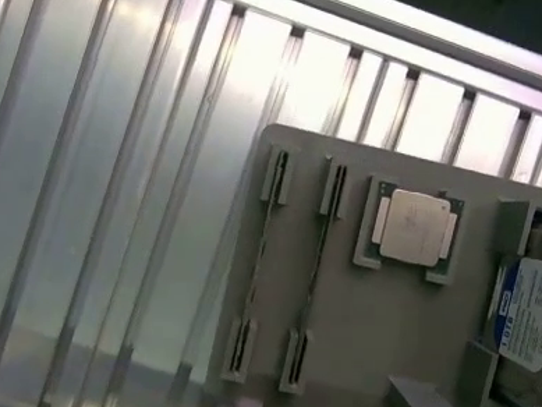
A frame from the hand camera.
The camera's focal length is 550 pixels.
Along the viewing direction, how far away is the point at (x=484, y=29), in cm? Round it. 123
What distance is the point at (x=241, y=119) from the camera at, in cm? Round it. 36
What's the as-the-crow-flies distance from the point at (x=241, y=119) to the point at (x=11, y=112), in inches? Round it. 6
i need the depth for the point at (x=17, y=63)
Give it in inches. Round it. 14
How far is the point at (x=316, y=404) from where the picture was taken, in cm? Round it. 34
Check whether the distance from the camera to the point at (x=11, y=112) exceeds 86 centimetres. No
